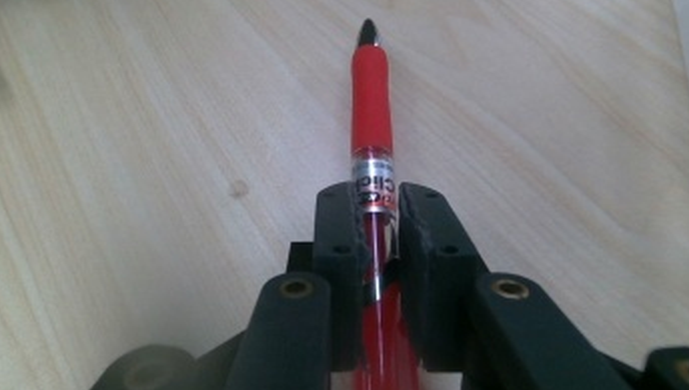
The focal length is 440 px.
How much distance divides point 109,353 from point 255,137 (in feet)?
0.24

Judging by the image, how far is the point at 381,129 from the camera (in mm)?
111

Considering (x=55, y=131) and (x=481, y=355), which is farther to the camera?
(x=55, y=131)

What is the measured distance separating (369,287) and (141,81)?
0.393 feet

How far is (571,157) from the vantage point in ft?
0.43

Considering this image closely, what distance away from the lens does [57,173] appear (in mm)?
139

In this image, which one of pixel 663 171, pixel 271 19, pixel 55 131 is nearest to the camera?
pixel 663 171

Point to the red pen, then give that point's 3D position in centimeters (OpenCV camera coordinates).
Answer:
[371, 145], at (0.6, -1.2, 10.5)

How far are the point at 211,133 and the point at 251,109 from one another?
0.051 ft

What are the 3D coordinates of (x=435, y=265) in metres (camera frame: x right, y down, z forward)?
(0.015, 0.012, 0.074)

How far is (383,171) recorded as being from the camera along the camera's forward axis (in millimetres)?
101

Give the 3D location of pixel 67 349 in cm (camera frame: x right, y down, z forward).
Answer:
(-7.3, 4.0, 11.2)

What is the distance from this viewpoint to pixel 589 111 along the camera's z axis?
5.46 inches

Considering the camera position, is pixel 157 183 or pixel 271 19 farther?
pixel 271 19

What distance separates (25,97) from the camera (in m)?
0.16

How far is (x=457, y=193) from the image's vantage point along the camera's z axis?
0.417 ft

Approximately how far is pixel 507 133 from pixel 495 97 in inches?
0.58

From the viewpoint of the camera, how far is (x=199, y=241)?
0.408 feet
